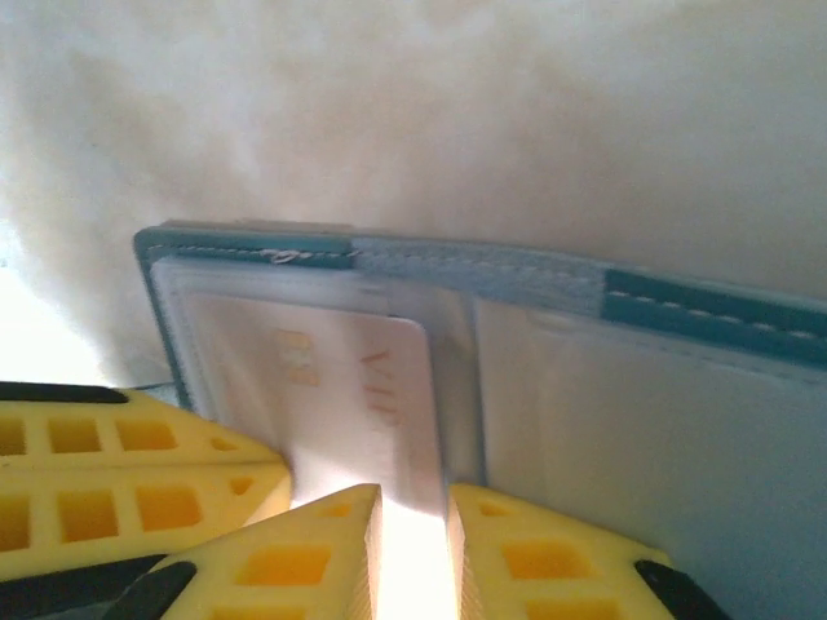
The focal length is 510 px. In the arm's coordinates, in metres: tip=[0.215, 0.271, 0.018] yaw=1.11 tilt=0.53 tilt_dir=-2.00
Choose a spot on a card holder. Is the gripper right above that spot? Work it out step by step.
Card holder: pixel (244, 246)
Going straight down, the gripper lands at: (419, 504)
Error right in the picture ≈ -0.039 m
Error up in the picture ≈ 0.043 m
Picture right, in the arm's axes = (cos(yaw), sin(yaw)) = (cos(1.11), sin(1.11)) = (0.445, 0.896)
Picture up, in the arm's axes = (-sin(yaw), cos(yaw)) = (-0.896, 0.445)
Move = error right × picture right + error up × picture up = -0.039 × (0.445, 0.896) + 0.043 × (-0.896, 0.445) = (-0.056, -0.016) m
New position = tip + move = (0.215, 0.271) + (-0.056, -0.016) = (0.159, 0.255) m
Length of the move = √((-0.056)² + (-0.016)²) = 0.058 m
Lined up (within 0.02 m)? 0.058 ≥ 0.02, so no
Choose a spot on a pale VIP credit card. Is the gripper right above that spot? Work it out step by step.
Pale VIP credit card: pixel (368, 388)
Going straight down, the gripper lands at: (419, 504)
Error right in the picture ≈ -0.009 m
Error up in the picture ≈ 0.023 m
Picture right, in the arm's axes = (cos(yaw), sin(yaw)) = (cos(1.11), sin(1.11)) = (0.445, 0.896)
Picture up, in the arm's axes = (-sin(yaw), cos(yaw)) = (-0.896, 0.445)
Move = error right × picture right + error up × picture up = -0.009 × (0.445, 0.896) + 0.023 × (-0.896, 0.445) = (-0.025, 0.002) m
New position = tip + move = (0.215, 0.271) + (-0.025, 0.002) = (0.190, 0.273) m
Length of the move = √((-0.025)² + 0.002²) = 0.025 m
Lined up (within 0.02 m)? 0.025 ≥ 0.02, so no
